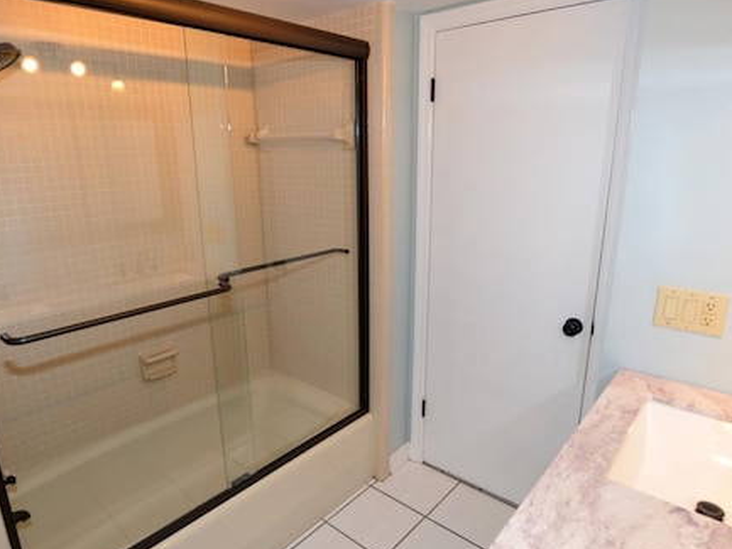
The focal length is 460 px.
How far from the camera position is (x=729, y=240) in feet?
4.43

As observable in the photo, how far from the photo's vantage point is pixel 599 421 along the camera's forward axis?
129 cm

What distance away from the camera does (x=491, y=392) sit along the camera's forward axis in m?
2.14

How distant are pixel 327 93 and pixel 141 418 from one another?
1.86 m

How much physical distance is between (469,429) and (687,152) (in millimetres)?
1473

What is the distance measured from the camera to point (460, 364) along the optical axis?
7.25ft

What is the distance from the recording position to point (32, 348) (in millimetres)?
1923

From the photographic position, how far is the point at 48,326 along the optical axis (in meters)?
1.93

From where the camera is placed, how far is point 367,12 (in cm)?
192

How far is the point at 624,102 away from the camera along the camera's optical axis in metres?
1.62

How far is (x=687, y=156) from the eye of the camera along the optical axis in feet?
4.51

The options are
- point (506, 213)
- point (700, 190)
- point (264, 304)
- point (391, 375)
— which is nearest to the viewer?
point (700, 190)

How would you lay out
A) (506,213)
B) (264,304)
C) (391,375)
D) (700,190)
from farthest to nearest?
(264,304) > (391,375) > (506,213) > (700,190)

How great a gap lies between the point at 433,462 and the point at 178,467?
4.18 ft

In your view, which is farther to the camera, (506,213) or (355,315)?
(355,315)

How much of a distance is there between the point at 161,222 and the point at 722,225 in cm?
224

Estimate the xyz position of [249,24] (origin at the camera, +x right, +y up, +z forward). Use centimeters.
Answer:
(-39, 82, 152)

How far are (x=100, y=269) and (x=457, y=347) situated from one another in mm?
1718

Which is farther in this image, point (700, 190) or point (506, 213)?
point (506, 213)

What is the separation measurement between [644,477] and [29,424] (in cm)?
232

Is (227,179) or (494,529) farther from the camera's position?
(227,179)

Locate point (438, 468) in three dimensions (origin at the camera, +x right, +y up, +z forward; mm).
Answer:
(371, -1011, 2425)

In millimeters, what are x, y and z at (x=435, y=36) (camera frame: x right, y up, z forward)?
(286, 1003, 1992)
